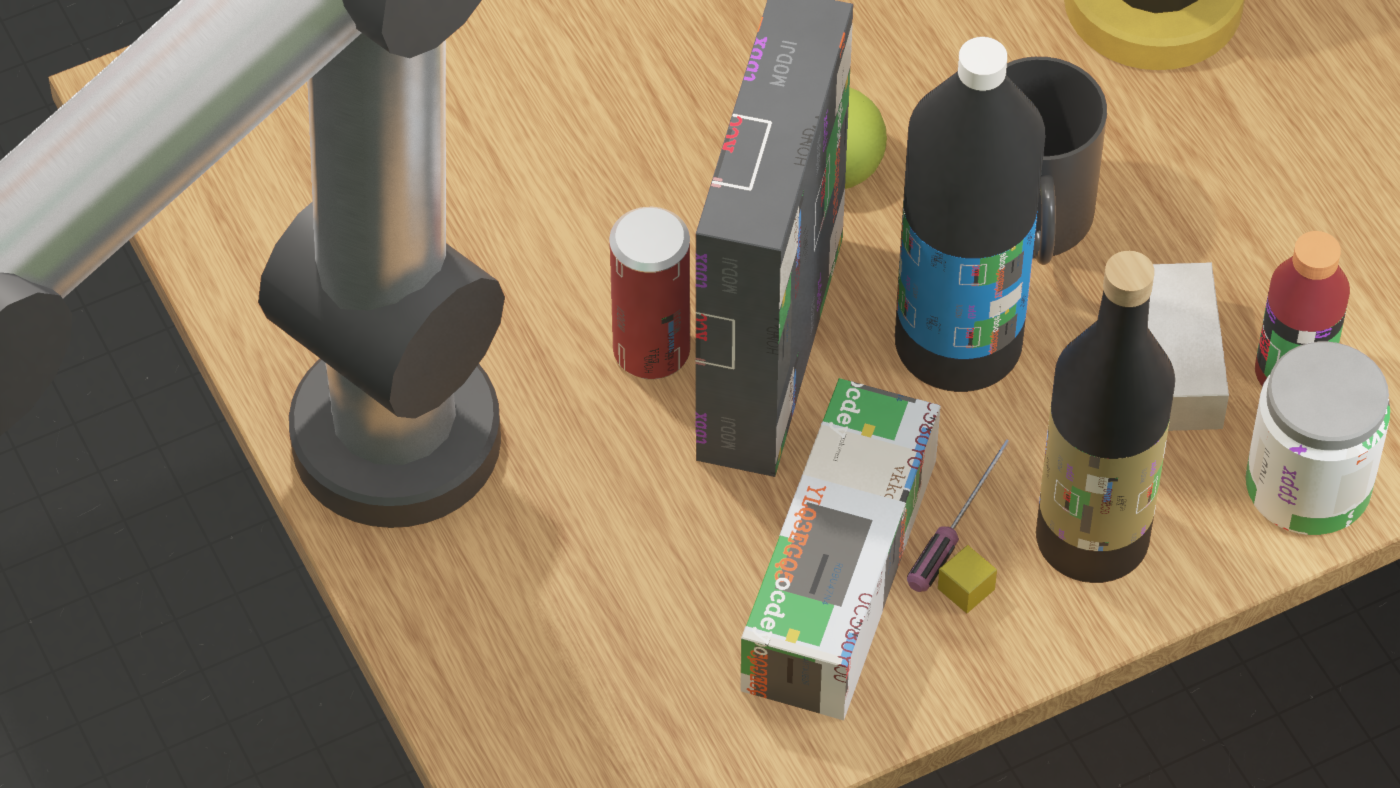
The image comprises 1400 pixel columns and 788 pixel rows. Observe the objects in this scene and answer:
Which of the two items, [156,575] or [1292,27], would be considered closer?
[1292,27]

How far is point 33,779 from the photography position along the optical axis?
3625 mm

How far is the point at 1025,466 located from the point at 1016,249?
0.166 metres

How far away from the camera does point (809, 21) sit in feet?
9.149

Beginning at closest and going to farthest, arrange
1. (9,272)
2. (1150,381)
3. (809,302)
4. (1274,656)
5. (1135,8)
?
(9,272), (1150,381), (809,302), (1135,8), (1274,656)

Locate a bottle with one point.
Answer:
(968, 224)

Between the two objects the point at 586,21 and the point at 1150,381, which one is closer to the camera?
the point at 1150,381

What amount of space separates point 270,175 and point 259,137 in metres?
0.035

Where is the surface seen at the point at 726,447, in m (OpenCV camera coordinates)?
(0.018, 0.036, 2.887)

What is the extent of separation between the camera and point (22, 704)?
366.5cm

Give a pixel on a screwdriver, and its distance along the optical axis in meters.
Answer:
[943,542], 2.854 meters

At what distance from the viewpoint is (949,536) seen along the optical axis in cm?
285.8

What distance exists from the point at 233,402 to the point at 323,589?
15.8cm

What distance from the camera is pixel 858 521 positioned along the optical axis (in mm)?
2802

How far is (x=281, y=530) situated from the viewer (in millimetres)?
3762

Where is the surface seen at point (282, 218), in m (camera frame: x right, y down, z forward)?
(-0.292, -0.123, 3.023)

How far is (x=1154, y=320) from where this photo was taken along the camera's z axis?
292.3cm

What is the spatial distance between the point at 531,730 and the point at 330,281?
32.2cm

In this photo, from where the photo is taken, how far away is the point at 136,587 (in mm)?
3730
